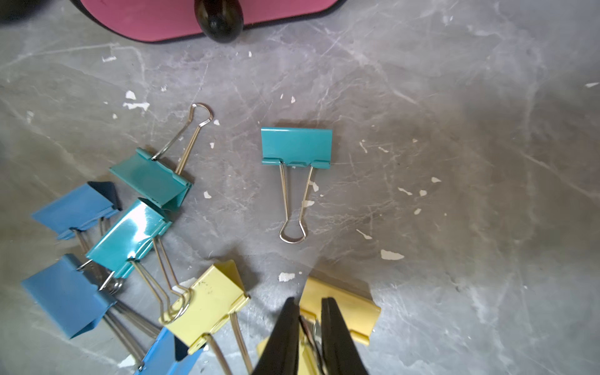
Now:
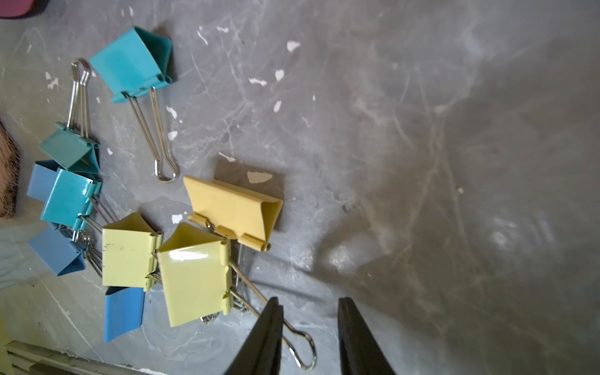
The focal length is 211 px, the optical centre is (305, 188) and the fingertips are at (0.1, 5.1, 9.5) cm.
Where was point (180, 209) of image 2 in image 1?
[294, 269]
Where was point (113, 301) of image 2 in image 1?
[177, 369]
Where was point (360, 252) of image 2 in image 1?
[464, 321]
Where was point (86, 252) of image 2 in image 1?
[109, 308]
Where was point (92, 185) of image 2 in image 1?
[163, 223]
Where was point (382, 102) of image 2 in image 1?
[488, 230]
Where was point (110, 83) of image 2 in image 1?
[266, 148]
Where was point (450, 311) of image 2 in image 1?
[518, 362]
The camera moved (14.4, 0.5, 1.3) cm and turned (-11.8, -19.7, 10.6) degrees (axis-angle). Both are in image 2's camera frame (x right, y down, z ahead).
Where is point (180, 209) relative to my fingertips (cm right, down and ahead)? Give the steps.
Same point in image 1: (294, 269)
Lens distortion: small
Without the rotation = (294, 269) rotated by (11.8, 19.7, -10.6) degrees = (378, 219)
Shift in x = 378 - 180 = 198 px
Pixels from centre = 378 - 305 = 73 px
Depth = (focal length * move right - pixels from centre * move ahead) / shift = (211 * 14.4 - 73 * 1.3) / 198 = (3038.4 - 94.9) / 198 = 2943.5 / 198 = 14.9 cm
Right of the camera = (x - centre x) * depth / focal length = (180 - 305) * 14.9 / 211 = -8.8 cm
Down from the camera = (y - centre y) * depth / focal length = (209 - 188) * 14.9 / 211 = 1.5 cm
Offset = (right, down, depth) - fingertips = (-8.8, 1.5, 14.9) - (0.1, 5.1, 9.5) = (-8.9, -3.6, 5.4) cm
Between the fingers? no
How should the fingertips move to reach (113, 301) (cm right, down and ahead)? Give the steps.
Same point in image 1: (177, 369)
Lens distortion: small
Without the rotation = (177, 369) rotated by (11.8, 19.7, -10.6) degrees = (294, 301)
Shift in x = 294 - 113 = 181 px
Pixels from centre = 294 - 305 = -11 px
Depth = (focal length * move right - pixels from centre * move ahead) / shift = (211 * 14.4 - (-11) * 1.3) / 181 = (3038.4 - (-14.3)) / 181 = 3052.7 / 181 = 16.9 cm
Right of the camera: about -15.5 cm
Down from the camera: about 8.4 cm
Offset = (right, down, depth) - fingertips = (-15.5, 8.4, 16.9) - (0.1, 5.1, 9.5) = (-15.6, 3.3, 7.4) cm
Between the fingers? no
